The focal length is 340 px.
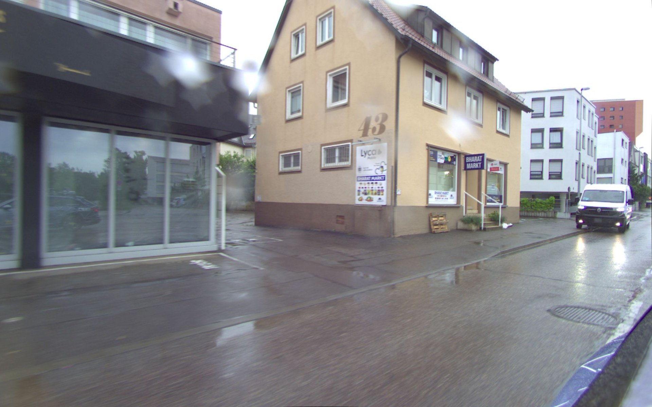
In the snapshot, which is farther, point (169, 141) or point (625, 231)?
point (625, 231)

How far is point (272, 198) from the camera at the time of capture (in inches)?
705

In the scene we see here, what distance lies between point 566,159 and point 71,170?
36265 millimetres

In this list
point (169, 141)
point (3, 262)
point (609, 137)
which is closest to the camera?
point (3, 262)

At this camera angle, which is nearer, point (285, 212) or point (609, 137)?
point (285, 212)

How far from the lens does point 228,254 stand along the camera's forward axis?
337 inches

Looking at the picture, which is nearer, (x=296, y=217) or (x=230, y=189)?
(x=296, y=217)

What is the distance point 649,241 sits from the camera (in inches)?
497

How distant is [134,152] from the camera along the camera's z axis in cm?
779

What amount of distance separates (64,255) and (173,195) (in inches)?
98.0

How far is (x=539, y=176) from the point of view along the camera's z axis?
3140 centimetres

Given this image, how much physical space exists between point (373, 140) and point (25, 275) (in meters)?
10.0

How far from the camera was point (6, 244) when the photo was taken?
20.9 feet

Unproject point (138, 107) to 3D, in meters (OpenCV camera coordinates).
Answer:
(-3.58, -1.74, 6.58)

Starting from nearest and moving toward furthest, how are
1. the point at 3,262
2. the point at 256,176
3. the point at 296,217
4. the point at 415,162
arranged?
the point at 3,262
the point at 415,162
the point at 296,217
the point at 256,176

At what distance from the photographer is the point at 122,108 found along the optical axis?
6402mm

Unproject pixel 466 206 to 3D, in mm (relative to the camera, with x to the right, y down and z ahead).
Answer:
(6747, 310, 15730)

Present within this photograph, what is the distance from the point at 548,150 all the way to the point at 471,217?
22.1 m

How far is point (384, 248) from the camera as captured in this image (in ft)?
32.8

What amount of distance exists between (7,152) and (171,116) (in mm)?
3014

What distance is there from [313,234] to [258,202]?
22.7 ft

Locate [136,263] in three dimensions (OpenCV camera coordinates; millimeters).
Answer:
(-3977, 1312, 7224)

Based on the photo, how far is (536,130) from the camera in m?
31.6
